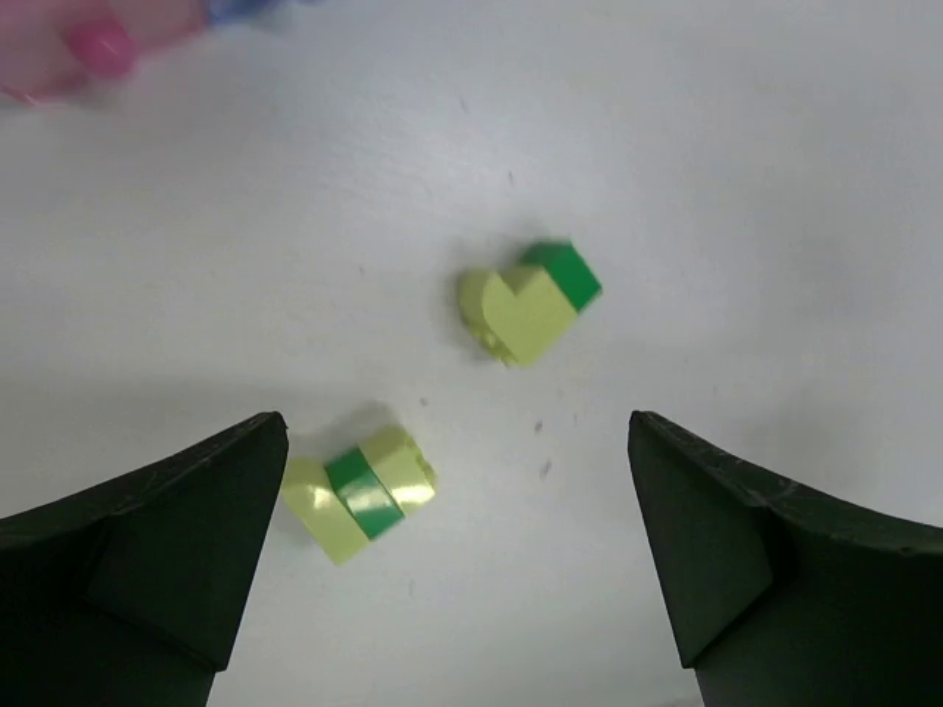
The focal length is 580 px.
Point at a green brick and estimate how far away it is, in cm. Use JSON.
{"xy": [557, 258], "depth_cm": 27.5}
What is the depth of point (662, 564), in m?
0.12
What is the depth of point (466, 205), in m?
0.28
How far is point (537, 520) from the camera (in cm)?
34.0
